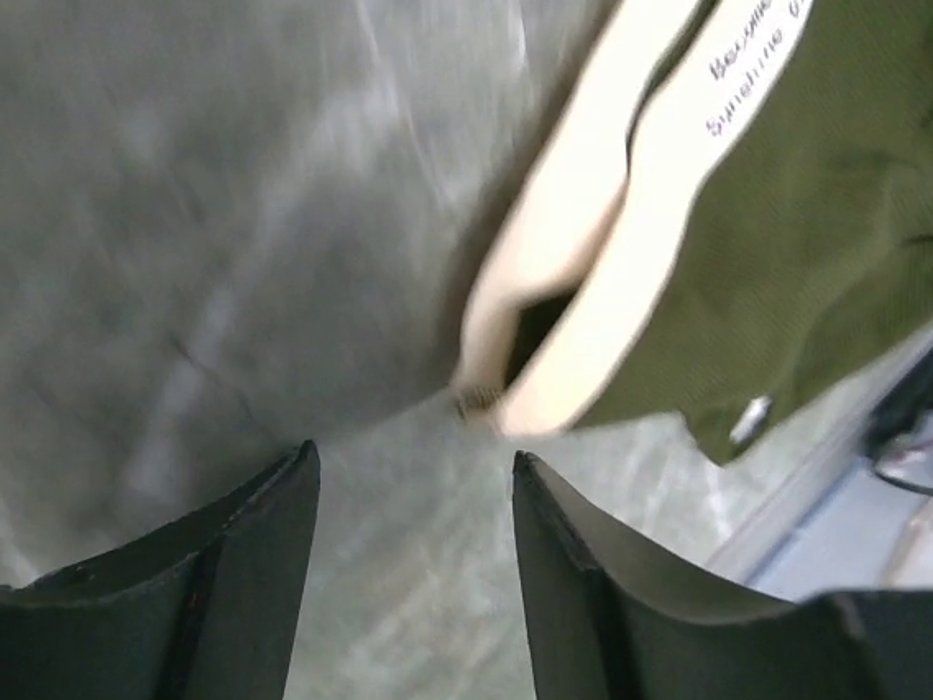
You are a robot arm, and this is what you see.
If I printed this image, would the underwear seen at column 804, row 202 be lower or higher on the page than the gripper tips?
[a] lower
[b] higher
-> b
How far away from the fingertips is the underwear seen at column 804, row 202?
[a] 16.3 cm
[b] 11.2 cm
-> a
